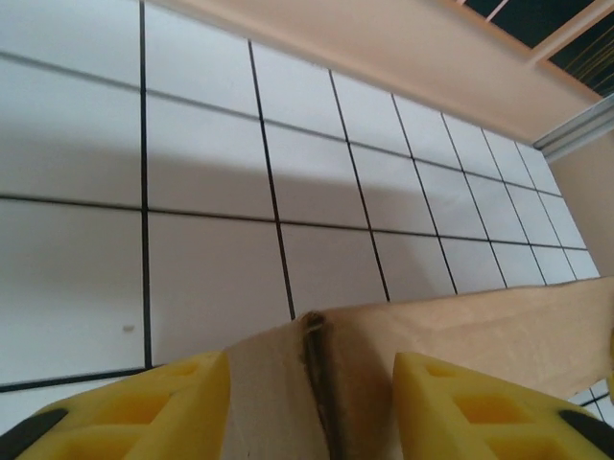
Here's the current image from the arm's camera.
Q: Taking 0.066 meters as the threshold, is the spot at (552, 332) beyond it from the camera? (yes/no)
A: Yes
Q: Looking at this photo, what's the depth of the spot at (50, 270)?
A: 20.3 centimeters
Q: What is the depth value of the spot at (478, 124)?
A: 59.3 centimeters
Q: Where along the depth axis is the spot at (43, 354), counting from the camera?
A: 18.8 centimeters
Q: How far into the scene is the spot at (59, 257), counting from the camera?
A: 20.8 centimeters
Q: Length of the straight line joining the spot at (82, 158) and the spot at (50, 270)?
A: 7.5 centimeters
